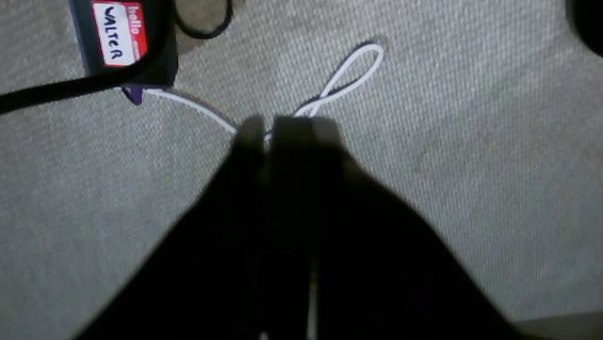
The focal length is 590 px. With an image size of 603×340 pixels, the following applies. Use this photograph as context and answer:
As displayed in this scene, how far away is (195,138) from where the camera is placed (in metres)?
0.810

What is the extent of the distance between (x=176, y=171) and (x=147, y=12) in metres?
0.306

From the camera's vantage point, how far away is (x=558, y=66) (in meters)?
0.747

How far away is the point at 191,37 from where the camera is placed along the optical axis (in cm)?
70.0

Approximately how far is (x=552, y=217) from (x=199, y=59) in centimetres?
60.5

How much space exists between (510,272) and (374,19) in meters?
0.563

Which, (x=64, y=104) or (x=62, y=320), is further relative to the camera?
(x=62, y=320)

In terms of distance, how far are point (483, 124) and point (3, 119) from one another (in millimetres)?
641

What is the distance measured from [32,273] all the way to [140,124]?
15.41 inches

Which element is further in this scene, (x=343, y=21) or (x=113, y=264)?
(x=113, y=264)

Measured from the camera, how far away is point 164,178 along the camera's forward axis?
33.73 inches

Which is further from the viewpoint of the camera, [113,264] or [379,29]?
[113,264]

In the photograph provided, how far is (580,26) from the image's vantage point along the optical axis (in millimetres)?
687

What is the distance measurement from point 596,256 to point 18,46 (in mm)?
948

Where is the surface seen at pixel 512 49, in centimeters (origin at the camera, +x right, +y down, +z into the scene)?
(25.8, -14.5, 72.7)

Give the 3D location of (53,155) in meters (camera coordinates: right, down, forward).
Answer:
(-0.347, -0.020, 0.820)

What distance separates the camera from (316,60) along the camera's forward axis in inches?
28.61

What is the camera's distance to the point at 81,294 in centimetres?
103.1

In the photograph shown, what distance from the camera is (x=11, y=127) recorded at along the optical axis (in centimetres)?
78.6

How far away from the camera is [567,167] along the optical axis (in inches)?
33.98

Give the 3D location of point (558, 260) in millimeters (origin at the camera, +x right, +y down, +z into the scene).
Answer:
(446, 158, 1006)
